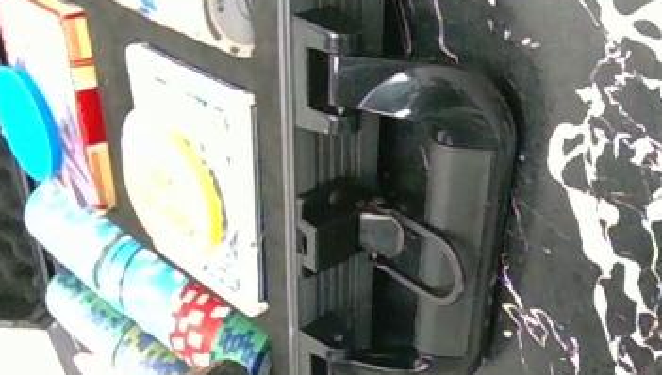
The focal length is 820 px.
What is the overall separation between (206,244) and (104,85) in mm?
101

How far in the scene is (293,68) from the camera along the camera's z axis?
0.267 m

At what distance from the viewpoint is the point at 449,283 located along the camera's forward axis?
285 millimetres

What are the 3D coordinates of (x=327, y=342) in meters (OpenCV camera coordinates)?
(-0.001, 0.059, 0.312)

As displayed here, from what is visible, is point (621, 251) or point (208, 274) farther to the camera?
point (208, 274)

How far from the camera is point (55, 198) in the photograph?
428 millimetres

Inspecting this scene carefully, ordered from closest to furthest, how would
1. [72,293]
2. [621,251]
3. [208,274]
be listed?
[621,251], [208,274], [72,293]

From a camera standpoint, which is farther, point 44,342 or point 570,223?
point 44,342

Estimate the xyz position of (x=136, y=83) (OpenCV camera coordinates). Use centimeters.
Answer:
(-7.0, -3.7, 32.7)

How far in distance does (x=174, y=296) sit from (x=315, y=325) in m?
0.078

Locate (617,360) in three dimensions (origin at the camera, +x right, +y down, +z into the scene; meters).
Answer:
(0.098, 0.059, 0.265)

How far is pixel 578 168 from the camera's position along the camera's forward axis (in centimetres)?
25.5

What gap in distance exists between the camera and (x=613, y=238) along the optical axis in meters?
0.252

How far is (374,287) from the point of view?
1.154ft

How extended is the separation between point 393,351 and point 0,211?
11.03 inches

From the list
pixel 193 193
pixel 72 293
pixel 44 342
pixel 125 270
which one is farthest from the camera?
pixel 44 342

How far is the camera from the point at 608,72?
0.237 meters

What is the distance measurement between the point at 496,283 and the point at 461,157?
0.198 feet

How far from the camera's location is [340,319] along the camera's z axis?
12.98 inches

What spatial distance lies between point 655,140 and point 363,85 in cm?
9.1

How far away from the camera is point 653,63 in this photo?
224mm

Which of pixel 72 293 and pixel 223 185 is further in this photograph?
pixel 72 293

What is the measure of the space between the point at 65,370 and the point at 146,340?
36.2 cm
